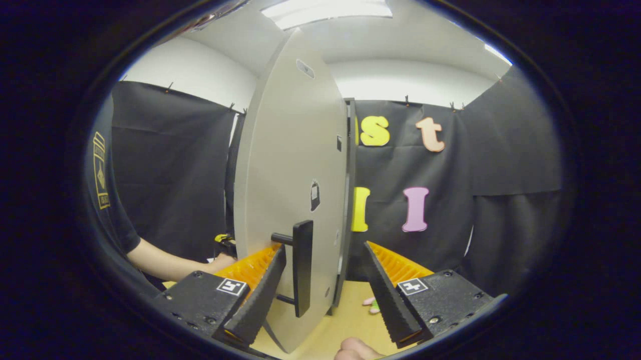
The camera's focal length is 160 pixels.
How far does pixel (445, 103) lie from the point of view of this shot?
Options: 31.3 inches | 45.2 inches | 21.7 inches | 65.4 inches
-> 31.3 inches
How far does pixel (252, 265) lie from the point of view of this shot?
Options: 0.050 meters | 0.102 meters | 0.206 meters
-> 0.102 meters
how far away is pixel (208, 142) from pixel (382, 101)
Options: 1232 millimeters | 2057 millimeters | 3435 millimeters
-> 1232 millimeters
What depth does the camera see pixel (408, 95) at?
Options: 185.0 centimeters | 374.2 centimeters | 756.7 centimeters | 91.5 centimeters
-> 91.5 centimeters
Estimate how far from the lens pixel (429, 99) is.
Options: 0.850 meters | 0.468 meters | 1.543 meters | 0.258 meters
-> 0.850 meters
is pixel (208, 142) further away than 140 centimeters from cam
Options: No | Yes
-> No
